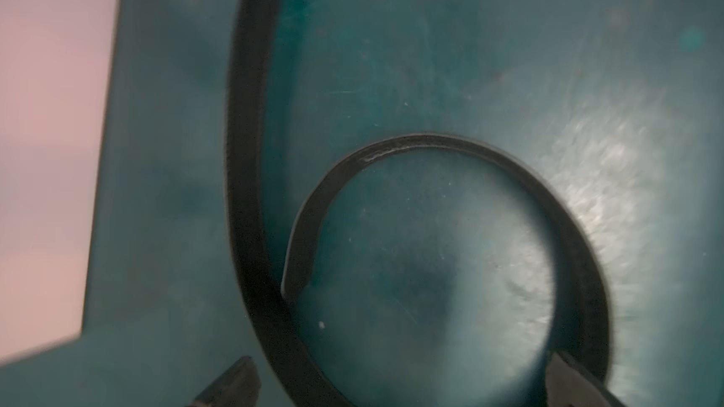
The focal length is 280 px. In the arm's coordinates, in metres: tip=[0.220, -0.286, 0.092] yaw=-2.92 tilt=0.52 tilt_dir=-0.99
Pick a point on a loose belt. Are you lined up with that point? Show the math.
Loose belt: at (248, 168)
Spot straight below the gripper: (420, 307)
Gap right in the image ≈ -0.113 m
Gap up in the image ≈ 0.084 m
Image right, in the arm's axes = (cos(yaw), sin(yaw)) = (cos(-2.92), sin(-2.92)) = (-0.976, -0.220)
Image up, in the arm's axes = (-sin(yaw), cos(yaw)) = (0.220, -0.976)
Move = gap right * image right + gap up * image up = -0.113 * (-0.976, -0.220) + 0.084 * (0.220, -0.976) = (0.129, -0.057) m
New position = tip + move = (0.220, -0.286) + (0.129, -0.057) = (0.349, -0.343) m
Distance to move = sqrt(0.129^2 + (-0.057)^2) = 0.141 m
Lined up (within 0.02 m)? 0.141 >= 0.02, so no
